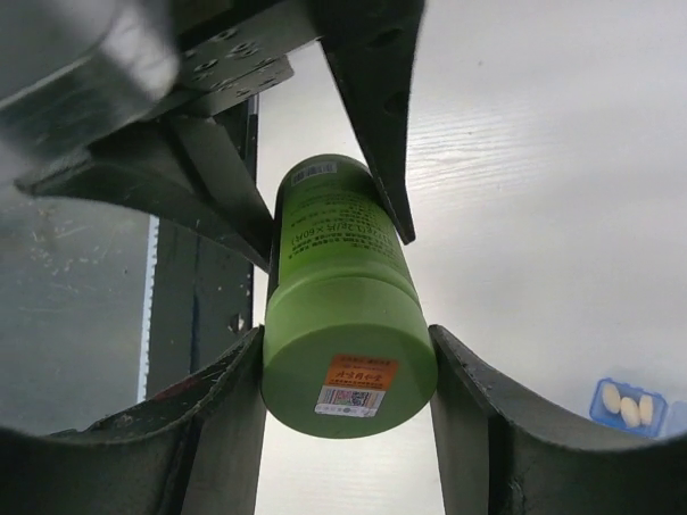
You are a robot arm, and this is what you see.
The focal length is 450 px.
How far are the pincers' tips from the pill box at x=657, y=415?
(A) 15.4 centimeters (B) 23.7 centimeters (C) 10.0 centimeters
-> B
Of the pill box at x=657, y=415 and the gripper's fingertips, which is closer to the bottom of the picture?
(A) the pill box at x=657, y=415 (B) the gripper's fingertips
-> A
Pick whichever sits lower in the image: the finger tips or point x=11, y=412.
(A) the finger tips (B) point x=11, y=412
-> B
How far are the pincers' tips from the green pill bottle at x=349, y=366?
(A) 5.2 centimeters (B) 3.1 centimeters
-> B
